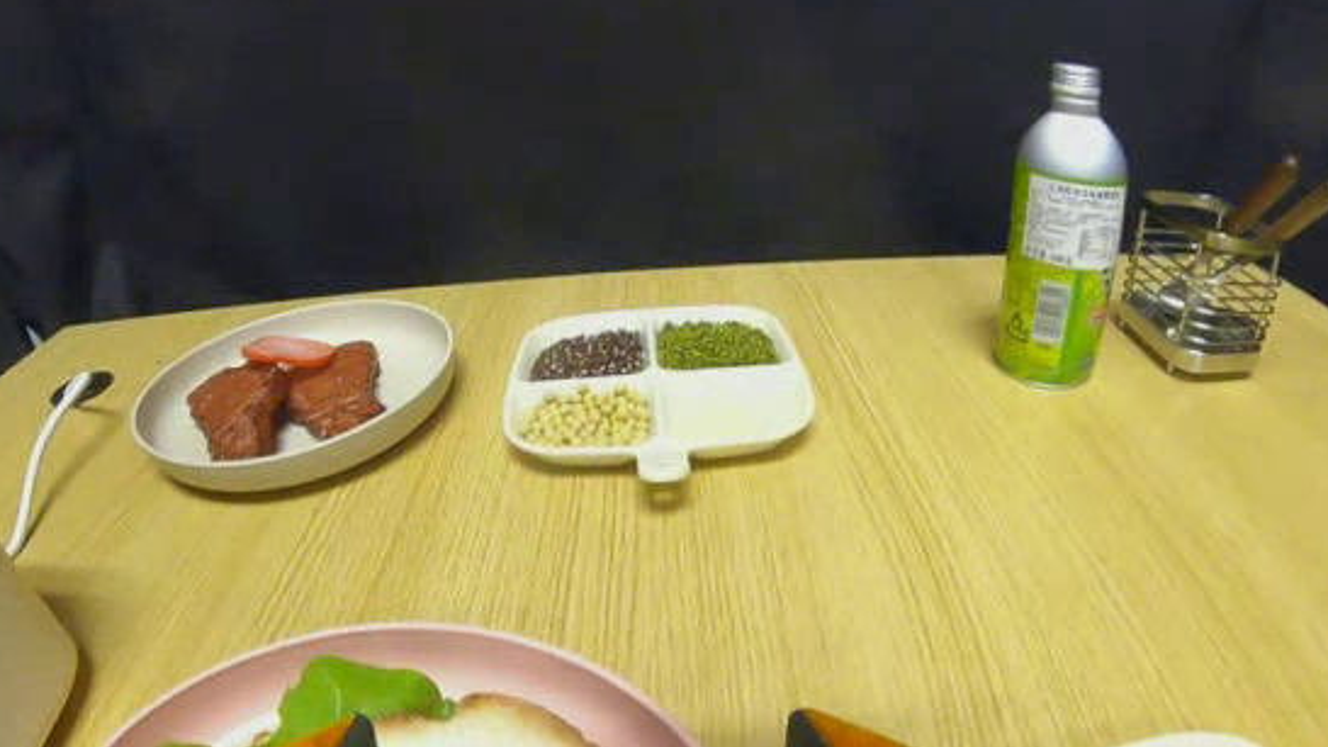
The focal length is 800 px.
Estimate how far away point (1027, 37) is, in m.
0.540
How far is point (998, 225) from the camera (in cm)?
65.0
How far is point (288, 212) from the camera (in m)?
0.778
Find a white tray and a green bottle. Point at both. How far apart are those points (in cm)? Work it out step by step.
White tray: pixel (728, 409), depth ≈ 41.7 cm
Green bottle: pixel (1064, 227), depth ≈ 35.8 cm
Gap across the image ≈ 20.9 cm
Depth gap = 41.7 − 35.8 = 5.9 cm
Distance = √(gap across the image² + depth gap²) = √(20.9² + 5.9²) = 21.7 cm
